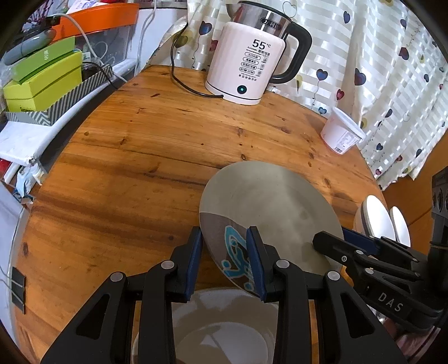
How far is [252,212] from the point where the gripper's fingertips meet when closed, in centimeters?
3.4

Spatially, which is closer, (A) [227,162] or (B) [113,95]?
(A) [227,162]

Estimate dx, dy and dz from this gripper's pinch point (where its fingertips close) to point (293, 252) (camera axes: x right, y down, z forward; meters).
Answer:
(0.063, 0.023, 0.004)

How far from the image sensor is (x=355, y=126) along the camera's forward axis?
1.086 feet

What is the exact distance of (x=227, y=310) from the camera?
0.382 feet

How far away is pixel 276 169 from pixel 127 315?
0.180 meters

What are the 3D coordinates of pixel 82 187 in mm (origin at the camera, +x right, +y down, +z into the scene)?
(-163, 0, 151)

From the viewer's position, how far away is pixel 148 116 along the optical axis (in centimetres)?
24.4

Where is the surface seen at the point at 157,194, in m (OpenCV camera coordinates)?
(-0.071, 0.007, 0.178)

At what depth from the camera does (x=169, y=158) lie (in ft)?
0.685

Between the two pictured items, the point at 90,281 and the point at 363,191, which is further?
the point at 363,191

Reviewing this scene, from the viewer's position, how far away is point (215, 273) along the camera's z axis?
149mm

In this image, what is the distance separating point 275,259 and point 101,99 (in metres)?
0.488

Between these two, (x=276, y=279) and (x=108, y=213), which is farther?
(x=108, y=213)

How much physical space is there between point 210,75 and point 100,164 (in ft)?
0.991

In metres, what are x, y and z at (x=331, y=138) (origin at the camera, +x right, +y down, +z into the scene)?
(0.274, -0.123, 0.358)

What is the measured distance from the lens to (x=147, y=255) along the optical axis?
0.459 feet

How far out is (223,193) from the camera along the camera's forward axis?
0.472ft

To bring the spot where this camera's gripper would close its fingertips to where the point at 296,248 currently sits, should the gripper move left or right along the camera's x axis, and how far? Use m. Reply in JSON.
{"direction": "right", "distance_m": 0.067}

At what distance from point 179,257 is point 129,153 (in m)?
0.168

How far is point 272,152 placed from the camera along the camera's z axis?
27.6 cm

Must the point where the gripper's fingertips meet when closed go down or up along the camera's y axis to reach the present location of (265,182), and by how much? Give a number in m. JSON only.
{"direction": "up", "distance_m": 0.040}

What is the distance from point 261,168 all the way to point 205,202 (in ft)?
0.256

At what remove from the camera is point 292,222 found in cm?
15.4

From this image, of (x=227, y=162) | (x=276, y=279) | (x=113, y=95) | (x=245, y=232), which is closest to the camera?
(x=276, y=279)

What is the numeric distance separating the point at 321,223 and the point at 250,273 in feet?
0.322

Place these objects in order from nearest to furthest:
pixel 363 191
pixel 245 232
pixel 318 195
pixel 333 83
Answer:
pixel 245 232
pixel 318 195
pixel 363 191
pixel 333 83
